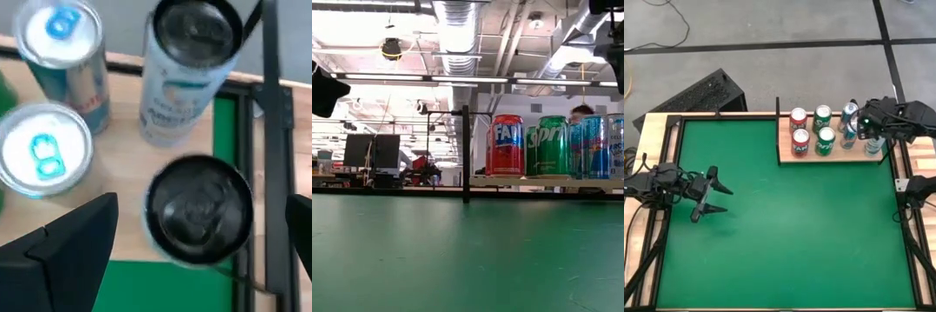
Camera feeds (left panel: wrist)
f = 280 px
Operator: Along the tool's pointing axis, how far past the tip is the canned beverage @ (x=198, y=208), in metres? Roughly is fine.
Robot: Around 0.02 m
